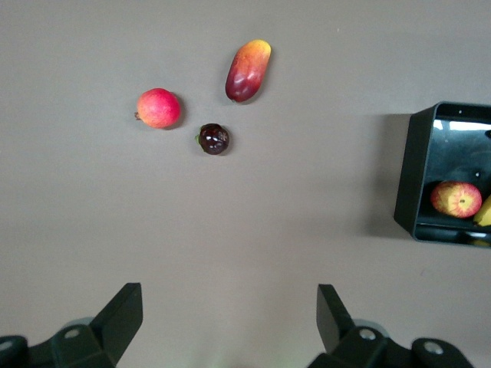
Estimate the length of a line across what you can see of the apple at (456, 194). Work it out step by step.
Physical size ≈ 6.4 cm
Endpoints: (452, 215), (460, 182)
Apparent size = √((460 - 452)² + (215 - 182)²) = 34 px
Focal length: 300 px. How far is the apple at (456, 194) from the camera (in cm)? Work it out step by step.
Distance from the camera = focal length · physical size / apparent size = 300 · 6.4 / 34 = 56.5 cm
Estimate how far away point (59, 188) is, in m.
0.650
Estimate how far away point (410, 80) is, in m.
0.578
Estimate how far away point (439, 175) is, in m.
0.600
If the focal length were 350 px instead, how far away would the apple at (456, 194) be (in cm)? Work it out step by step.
Distance from the camera = focal length · physical size / apparent size = 350 · 6.4 / 34 = 65.9 cm
